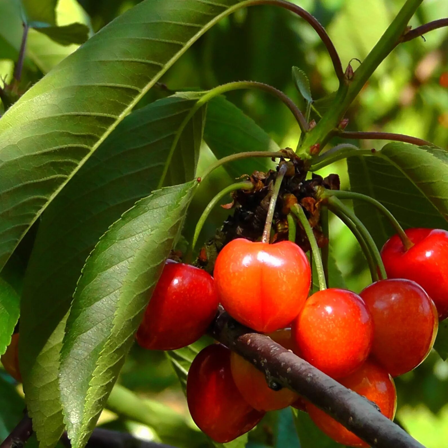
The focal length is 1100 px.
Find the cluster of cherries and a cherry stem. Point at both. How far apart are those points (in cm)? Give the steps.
Cluster of cherries: pixel (305, 324), depth ≈ 24.9 cm
Cherry stem: pixel (378, 206), depth ≈ 28.0 cm
Gap in the image plane ≈ 3.3 cm
Depth gap = 28.0 − 24.9 = 3.1 cm
Distance = √(gap in the image plane² + depth gap²) = √(3.3² + 3.1²) = 4.5 cm
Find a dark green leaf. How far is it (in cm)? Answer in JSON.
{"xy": [83, 231], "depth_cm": 27.9}
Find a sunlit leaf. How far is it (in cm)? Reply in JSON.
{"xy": [115, 300], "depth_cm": 23.9}
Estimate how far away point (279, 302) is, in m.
0.25
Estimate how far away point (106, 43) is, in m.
0.26
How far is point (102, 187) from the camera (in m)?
0.28
